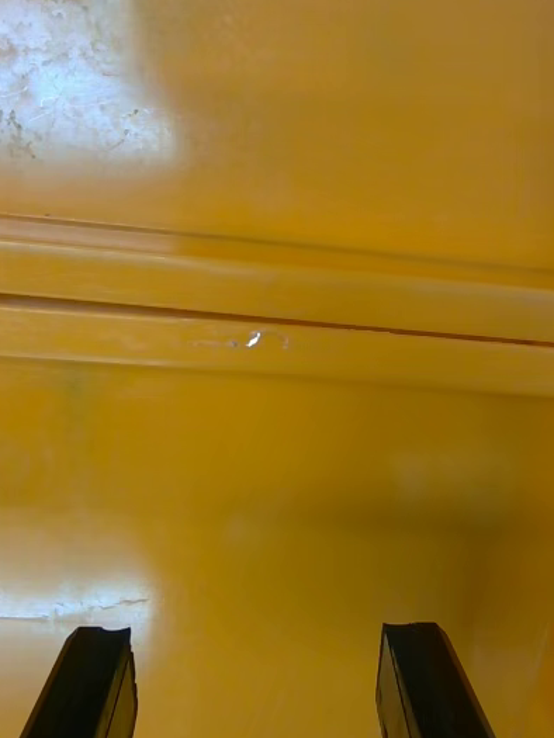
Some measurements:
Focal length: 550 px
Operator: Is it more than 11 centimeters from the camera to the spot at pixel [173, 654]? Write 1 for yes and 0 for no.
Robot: 1
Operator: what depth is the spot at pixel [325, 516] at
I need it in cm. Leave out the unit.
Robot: 24.3
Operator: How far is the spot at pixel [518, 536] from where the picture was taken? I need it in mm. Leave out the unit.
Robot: 251
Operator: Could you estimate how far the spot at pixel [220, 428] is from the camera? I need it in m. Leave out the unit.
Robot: 0.230
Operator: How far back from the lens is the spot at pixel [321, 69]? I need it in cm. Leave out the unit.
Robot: 20.0
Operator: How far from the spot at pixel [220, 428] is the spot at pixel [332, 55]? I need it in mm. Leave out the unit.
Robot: 147
